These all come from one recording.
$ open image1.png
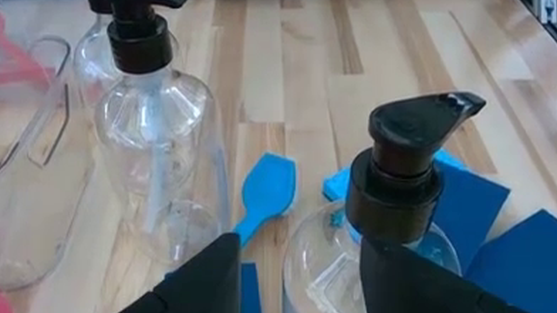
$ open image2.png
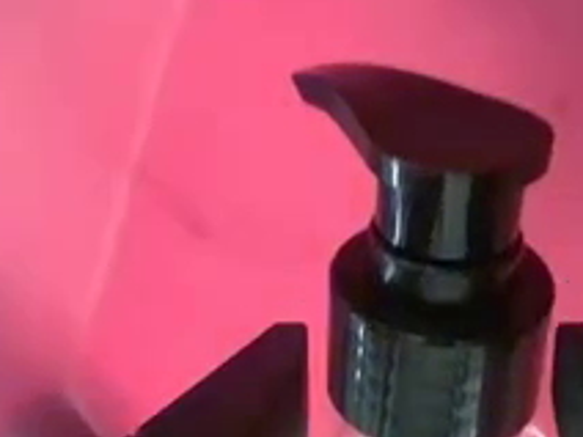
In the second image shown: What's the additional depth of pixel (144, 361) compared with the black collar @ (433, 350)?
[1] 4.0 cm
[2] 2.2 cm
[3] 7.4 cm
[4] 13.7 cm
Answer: 4
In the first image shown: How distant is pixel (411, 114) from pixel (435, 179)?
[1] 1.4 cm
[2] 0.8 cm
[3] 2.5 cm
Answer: 3
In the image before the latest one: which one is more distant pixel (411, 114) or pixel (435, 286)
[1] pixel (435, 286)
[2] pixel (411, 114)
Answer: 2
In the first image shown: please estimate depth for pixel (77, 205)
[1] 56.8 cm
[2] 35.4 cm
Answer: 2
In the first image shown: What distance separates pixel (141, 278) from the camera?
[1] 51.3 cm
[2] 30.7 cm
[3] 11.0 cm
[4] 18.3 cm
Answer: 2
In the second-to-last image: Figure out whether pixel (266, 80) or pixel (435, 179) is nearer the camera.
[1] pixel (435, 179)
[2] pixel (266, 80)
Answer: 1
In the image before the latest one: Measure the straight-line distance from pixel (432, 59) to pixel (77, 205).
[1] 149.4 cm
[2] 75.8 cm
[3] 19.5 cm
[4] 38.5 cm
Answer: 4
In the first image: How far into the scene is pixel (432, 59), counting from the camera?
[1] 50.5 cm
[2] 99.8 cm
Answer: 1
